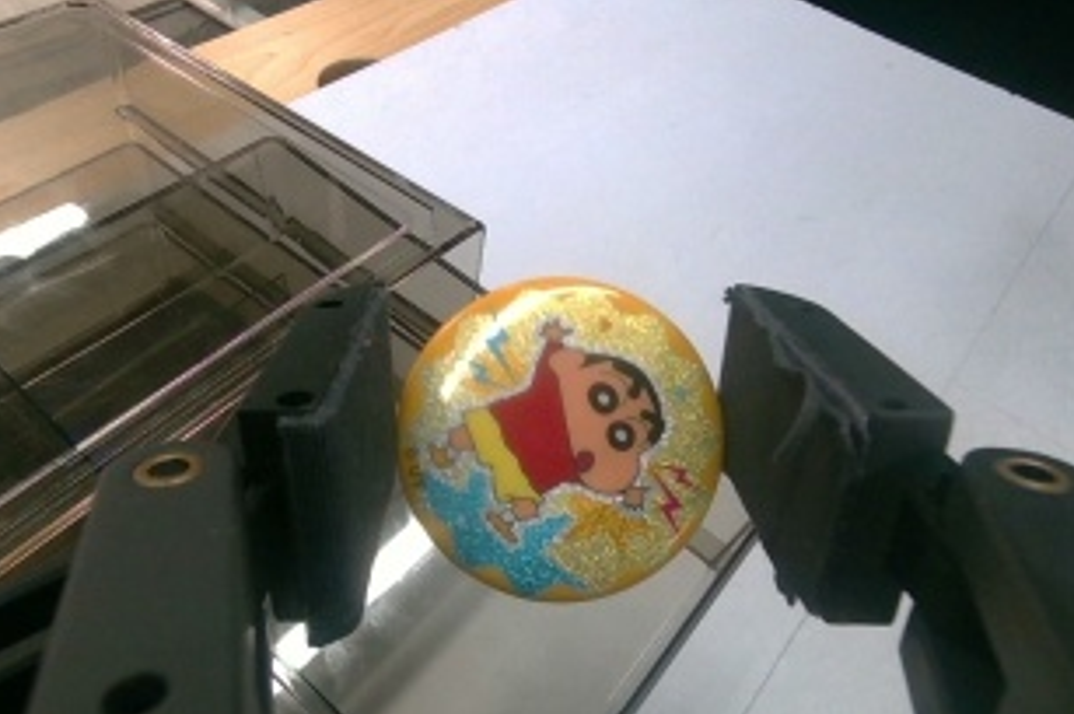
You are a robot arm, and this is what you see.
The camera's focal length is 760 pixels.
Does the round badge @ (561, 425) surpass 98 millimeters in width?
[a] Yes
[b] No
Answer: [b]
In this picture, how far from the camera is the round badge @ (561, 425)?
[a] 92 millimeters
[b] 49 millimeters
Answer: [a]
